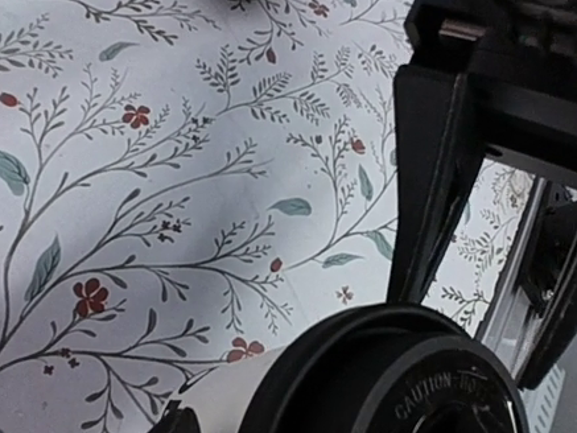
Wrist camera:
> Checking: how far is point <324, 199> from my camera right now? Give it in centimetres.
roughly 25.5 cm
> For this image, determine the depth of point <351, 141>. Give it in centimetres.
roughly 28.4 cm
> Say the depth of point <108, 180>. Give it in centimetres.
roughly 18.8 cm
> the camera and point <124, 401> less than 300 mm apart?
yes
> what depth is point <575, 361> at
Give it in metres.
roughly 0.376 m
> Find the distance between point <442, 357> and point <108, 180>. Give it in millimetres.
roughly 155 mm
